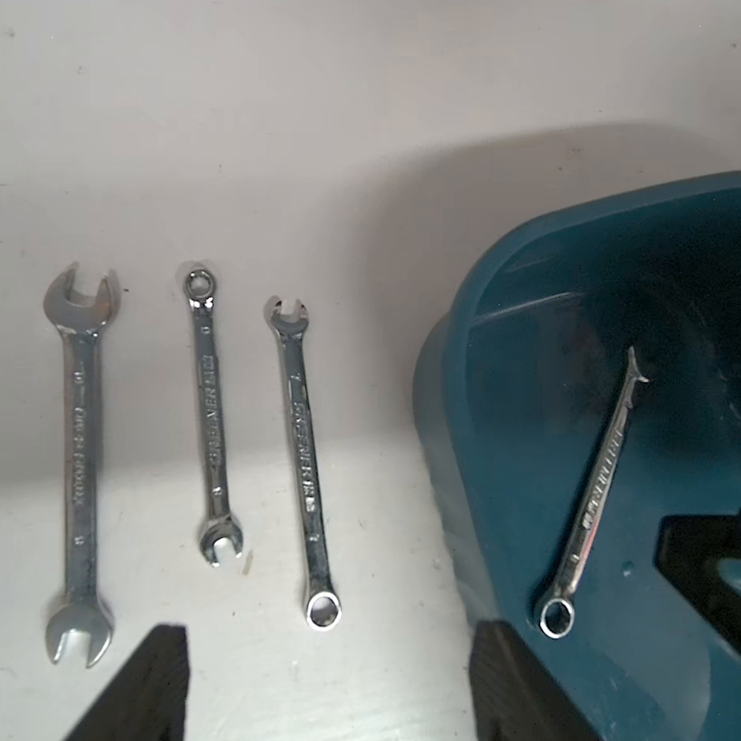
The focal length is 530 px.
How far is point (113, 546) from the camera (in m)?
0.18
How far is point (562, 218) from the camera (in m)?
0.16
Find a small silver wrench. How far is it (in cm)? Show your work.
Pixel: (555, 606)
Endpoints: (547, 636), (637, 364)
Size in the image = sqrt((637 - 547)^2 + (636 - 364)^2) = 287 px
Real size: about 10.8 cm
Distance = focal length * real size / size in the image = 530 * 10.8 / 287 = 19.9 cm
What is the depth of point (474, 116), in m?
0.23
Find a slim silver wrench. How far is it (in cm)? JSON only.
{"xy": [218, 527], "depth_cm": 18.5}
